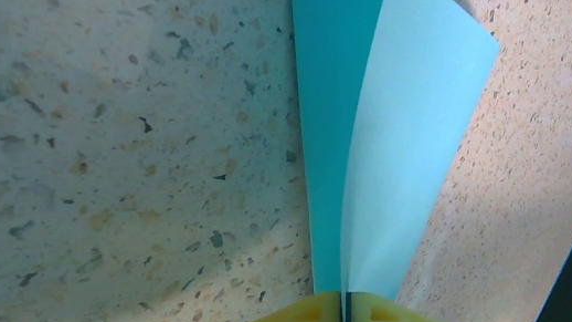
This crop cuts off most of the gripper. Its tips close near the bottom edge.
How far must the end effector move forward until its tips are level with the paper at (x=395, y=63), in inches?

2.0 in

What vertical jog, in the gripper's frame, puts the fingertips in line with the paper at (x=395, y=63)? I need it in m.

Up 0.042 m

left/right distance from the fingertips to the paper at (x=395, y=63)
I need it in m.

Right 0.013 m

